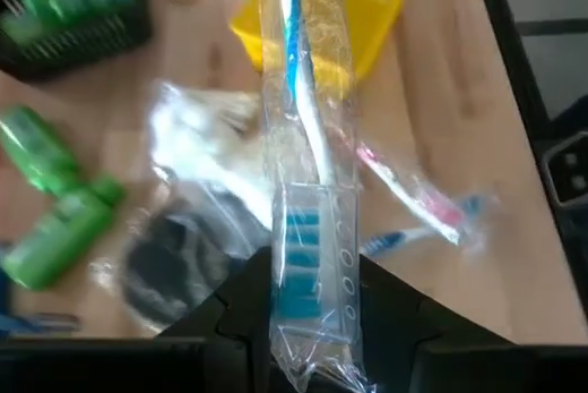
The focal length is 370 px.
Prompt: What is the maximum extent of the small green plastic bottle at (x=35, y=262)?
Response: about 9.9 cm

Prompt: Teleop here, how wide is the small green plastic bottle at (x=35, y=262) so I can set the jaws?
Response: about 3.8 cm

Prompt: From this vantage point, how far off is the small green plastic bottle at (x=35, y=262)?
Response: about 26.4 cm

